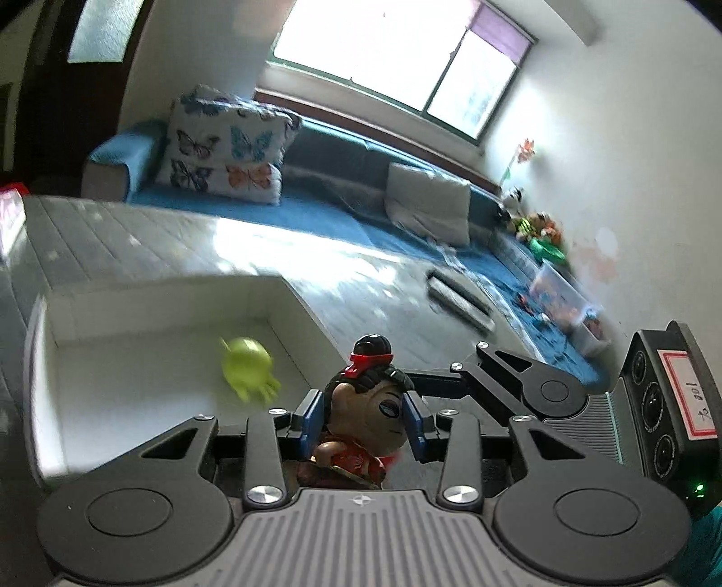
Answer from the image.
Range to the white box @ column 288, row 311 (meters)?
It's about 0.38 meters away.
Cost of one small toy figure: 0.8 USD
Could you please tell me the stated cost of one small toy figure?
The stated cost of one small toy figure is 0.8 USD.
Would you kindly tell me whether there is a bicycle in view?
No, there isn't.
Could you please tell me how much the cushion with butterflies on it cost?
Sorry, the photo can't tell me that.
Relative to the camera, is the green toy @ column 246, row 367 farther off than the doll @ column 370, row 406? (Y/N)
Y
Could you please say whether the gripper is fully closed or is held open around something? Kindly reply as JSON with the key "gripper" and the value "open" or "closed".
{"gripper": "open"}
